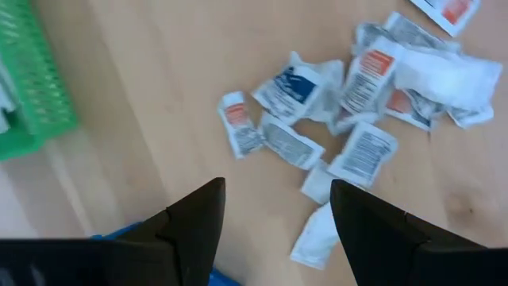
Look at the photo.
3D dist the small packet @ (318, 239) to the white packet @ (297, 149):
8.7 cm
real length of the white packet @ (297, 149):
5.8 cm
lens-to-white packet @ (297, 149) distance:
21.9 cm
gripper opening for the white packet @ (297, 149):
2.4 cm
